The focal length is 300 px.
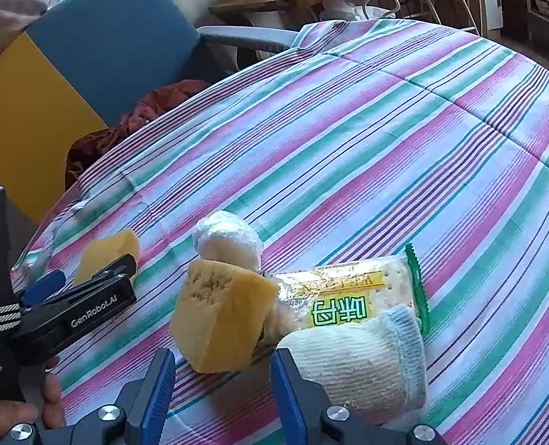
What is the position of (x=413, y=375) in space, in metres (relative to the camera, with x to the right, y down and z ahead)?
(0.067, 0.065, 0.115)

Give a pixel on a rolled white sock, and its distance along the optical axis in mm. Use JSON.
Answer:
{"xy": [366, 364], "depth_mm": 119}

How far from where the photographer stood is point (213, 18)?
3.144 feet

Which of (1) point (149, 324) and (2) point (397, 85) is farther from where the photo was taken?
(2) point (397, 85)

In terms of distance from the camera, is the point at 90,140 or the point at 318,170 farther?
the point at 90,140

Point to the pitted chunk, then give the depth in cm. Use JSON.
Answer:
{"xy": [219, 320], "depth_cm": 14.9}

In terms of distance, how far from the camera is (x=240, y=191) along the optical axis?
275 mm

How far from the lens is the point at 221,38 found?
26.39 inches

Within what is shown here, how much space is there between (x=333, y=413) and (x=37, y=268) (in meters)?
0.394

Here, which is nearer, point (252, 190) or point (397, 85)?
point (252, 190)

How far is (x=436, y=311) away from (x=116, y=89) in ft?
2.794

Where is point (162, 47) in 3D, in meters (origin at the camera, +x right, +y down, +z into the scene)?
(-0.280, -0.506, 0.697)

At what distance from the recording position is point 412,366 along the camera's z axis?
11.6 centimetres

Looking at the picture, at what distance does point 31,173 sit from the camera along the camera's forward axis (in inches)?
25.70

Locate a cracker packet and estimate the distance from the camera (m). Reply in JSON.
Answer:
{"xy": [351, 296], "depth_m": 0.165}

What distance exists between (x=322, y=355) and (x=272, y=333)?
4.8cm

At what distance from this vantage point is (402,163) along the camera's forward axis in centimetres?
23.9

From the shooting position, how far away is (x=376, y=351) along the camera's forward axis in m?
0.121

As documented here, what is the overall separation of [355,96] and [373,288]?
23.6 cm

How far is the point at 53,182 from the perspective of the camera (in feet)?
2.297
